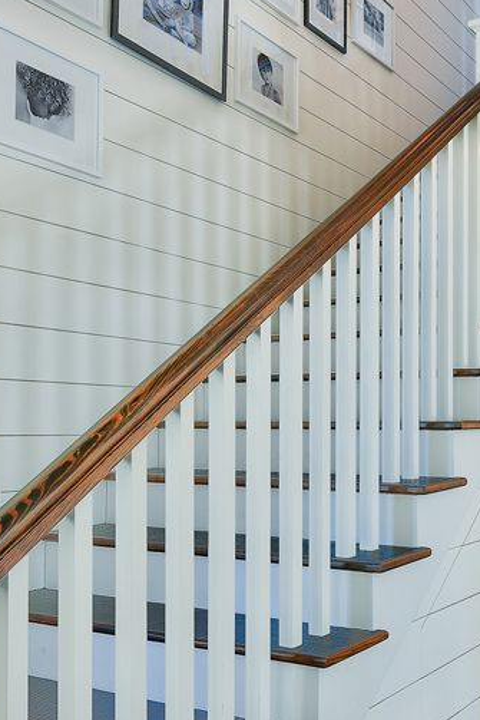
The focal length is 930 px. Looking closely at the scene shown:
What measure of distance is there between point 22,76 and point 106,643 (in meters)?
1.47

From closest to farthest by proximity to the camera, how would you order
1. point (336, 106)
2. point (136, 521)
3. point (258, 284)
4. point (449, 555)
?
point (136, 521), point (258, 284), point (449, 555), point (336, 106)

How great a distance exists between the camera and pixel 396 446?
97.9 inches

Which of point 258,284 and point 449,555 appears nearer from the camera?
point 258,284

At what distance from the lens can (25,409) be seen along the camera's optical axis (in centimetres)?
260

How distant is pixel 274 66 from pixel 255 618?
2.31 meters

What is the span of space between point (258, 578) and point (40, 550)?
1.16 metres

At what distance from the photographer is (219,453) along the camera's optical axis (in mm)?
1810

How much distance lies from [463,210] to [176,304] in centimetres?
98

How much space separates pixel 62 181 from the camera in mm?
2691

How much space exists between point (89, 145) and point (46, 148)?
167mm

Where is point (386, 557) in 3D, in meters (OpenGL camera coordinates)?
(0.37, -0.50, -2.30)

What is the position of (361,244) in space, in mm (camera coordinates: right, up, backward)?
(310, 291, -2318)

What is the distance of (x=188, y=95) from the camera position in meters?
3.12

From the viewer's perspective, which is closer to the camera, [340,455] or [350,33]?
[340,455]

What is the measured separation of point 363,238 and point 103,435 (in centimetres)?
101

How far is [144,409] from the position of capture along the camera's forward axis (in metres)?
1.60

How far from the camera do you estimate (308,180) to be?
3.77 meters

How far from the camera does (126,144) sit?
2.89 meters

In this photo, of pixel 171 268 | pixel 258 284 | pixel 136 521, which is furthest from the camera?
pixel 171 268

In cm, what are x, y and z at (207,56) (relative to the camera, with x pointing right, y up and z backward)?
(-10, 102, -317)

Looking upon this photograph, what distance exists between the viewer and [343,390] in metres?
2.20

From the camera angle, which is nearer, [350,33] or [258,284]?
[258,284]
